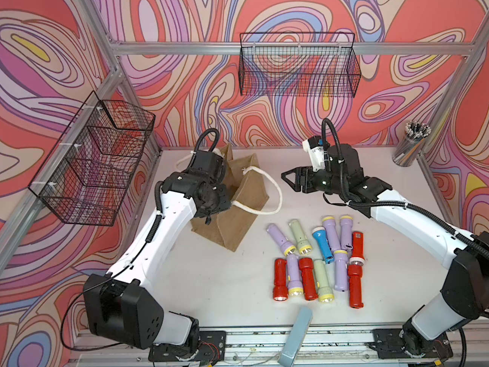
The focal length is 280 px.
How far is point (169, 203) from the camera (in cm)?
51.5
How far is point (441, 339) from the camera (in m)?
0.755
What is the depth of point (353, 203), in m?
0.596
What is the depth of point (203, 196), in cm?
57.3
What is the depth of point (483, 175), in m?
0.893
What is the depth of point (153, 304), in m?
0.436
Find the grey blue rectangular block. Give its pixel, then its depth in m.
(291, 351), 0.703 m
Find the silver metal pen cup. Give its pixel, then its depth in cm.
(404, 155), 112.1 cm
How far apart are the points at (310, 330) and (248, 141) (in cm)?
78.1
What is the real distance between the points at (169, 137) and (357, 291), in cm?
96.4
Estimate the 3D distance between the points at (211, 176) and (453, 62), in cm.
92.0
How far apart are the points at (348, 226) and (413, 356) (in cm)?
39.1
